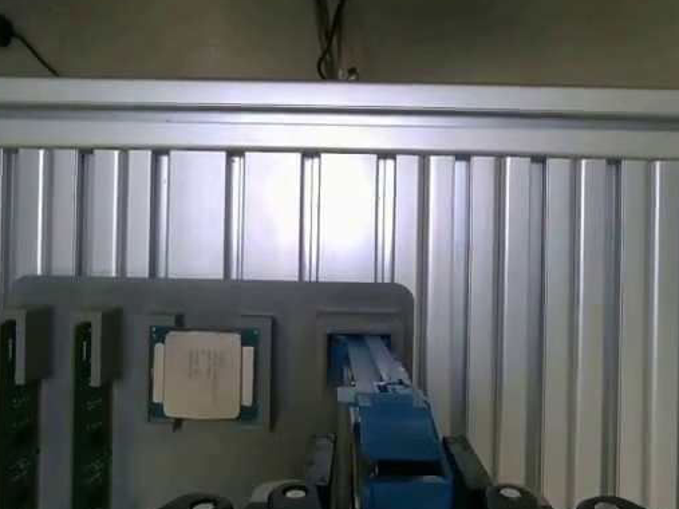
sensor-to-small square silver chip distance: 252 millimeters
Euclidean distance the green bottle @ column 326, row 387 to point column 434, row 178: Not in frame
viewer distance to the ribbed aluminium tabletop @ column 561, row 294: 273 millimeters
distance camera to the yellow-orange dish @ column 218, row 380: Not in view
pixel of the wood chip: Not in frame
